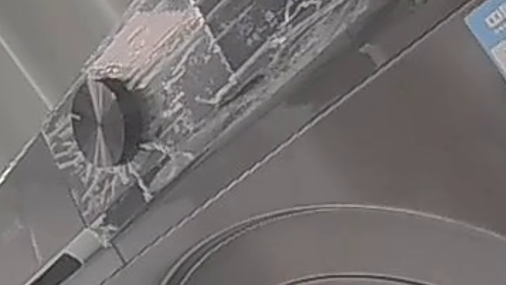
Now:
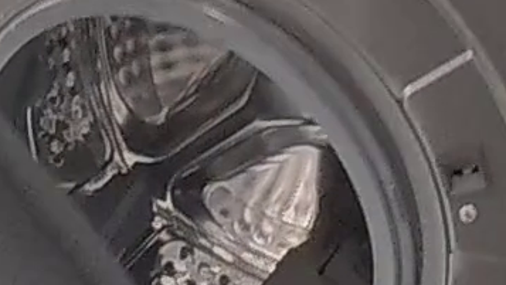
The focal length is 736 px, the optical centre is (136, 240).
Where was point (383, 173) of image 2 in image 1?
out of view
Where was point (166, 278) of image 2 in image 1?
out of view
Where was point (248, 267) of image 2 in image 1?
out of view
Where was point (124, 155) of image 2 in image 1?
out of view
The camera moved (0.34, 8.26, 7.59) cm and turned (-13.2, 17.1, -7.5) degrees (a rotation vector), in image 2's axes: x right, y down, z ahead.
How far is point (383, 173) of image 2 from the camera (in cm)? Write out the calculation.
Same point in image 1: out of view, so can't triangulate
Depth by eye ~ 34.8 cm
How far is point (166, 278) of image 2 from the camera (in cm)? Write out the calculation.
Same point in image 1: out of view, so can't triangulate
Depth by eye ~ 78.2 cm
